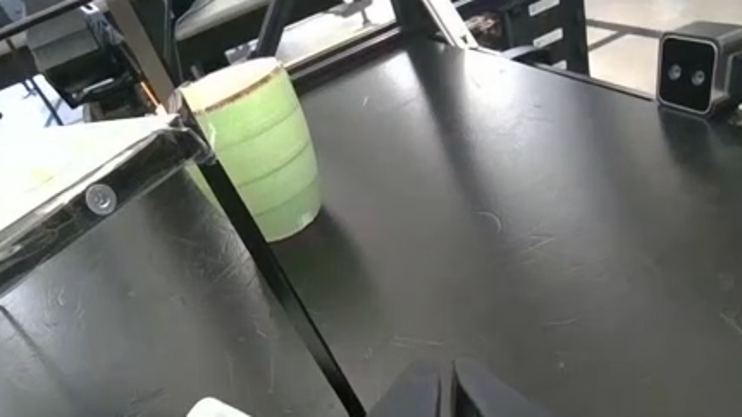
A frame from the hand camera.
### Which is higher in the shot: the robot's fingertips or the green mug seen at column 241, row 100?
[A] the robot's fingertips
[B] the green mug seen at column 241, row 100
B

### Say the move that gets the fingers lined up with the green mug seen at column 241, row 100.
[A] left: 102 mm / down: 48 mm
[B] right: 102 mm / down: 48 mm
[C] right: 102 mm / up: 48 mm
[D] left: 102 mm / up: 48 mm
D

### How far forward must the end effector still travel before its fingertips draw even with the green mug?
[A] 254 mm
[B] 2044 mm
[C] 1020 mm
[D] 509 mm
A

